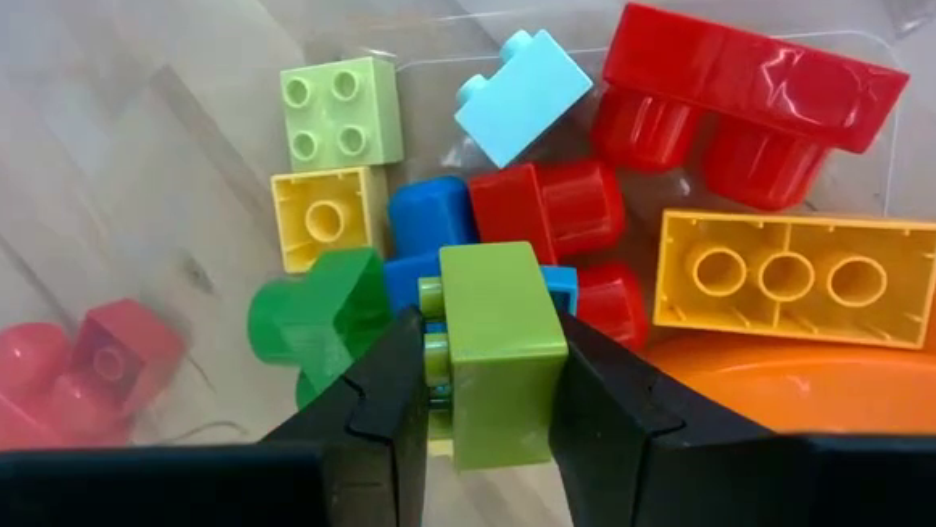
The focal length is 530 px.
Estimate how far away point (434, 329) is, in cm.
9.7
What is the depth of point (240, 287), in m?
0.20
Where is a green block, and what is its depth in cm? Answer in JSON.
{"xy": [500, 348], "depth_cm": 8.5}
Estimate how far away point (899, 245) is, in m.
0.13
